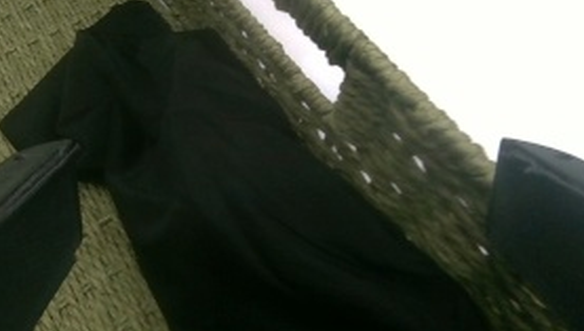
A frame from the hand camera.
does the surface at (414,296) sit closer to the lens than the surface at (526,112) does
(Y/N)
Y.

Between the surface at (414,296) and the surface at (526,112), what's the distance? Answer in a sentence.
Taking depth into account, the surface at (414,296) and the surface at (526,112) are 149 millimeters apart.

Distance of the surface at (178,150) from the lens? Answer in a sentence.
Looking through the camera, the surface at (178,150) is about 186 millimeters away.

